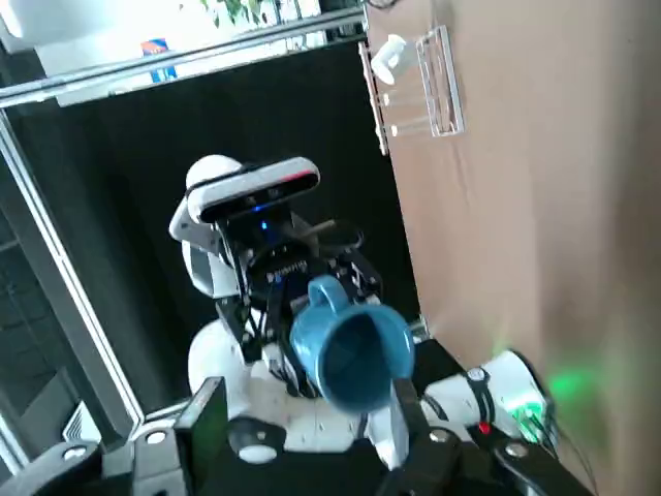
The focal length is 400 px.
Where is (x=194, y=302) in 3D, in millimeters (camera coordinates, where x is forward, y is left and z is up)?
(1537, 528, -202)

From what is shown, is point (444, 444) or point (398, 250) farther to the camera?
point (398, 250)

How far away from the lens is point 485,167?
85.7cm

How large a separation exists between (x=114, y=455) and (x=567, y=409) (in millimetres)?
945

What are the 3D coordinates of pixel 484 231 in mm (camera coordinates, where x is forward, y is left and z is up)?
(939, -360, 42)

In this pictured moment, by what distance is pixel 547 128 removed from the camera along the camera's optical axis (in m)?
0.65

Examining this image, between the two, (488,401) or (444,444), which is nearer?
(444,444)

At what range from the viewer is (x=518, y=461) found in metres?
0.09

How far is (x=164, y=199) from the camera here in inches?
55.96

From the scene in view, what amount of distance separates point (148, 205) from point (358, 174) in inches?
30.44

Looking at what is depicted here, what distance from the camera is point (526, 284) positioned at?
32.98 inches

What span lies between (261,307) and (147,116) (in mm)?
1286

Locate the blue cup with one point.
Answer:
(351, 352)

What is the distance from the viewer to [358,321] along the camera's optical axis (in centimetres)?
23.9

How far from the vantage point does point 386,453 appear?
2.777 ft

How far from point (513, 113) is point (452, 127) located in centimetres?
23.0

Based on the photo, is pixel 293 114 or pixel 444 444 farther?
pixel 293 114

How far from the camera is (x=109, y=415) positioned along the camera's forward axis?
148.0 cm
